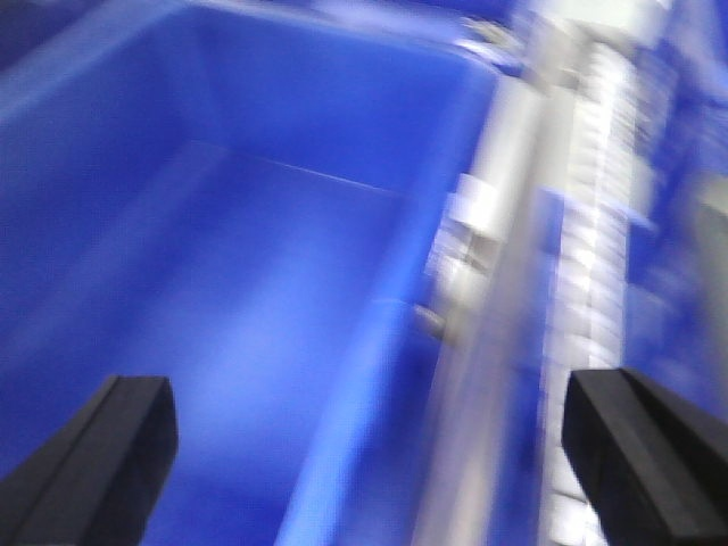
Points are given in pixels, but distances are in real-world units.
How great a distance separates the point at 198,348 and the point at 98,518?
0.371 metres

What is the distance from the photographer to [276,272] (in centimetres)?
48.1

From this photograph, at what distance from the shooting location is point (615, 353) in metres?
0.413

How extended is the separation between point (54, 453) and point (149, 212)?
46.5 cm

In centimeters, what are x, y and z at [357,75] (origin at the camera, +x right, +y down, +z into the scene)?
(-0.8, -14.9, 47.6)

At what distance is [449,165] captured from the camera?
0.352 meters

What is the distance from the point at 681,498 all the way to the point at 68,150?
0.448 meters

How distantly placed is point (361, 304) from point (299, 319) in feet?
0.170

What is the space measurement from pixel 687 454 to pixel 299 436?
327 mm

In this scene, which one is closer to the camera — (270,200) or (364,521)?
(364,521)

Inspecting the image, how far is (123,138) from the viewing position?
1.597 feet

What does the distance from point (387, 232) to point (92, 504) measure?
431 millimetres

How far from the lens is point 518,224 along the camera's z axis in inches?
20.39

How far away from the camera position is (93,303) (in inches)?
17.92

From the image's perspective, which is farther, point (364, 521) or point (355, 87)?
point (355, 87)

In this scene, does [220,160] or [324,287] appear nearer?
[324,287]

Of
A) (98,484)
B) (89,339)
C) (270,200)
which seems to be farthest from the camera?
(270,200)

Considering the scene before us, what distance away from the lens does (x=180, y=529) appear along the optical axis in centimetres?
33.6

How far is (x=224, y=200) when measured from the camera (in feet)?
1.743

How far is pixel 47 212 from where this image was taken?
0.423m

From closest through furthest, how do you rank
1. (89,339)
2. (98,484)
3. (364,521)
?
1. (98,484)
2. (364,521)
3. (89,339)

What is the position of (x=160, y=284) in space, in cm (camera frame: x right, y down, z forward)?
(-17.3, 2.9, 47.0)

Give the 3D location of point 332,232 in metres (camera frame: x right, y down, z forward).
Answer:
(-0.031, -0.016, 0.507)
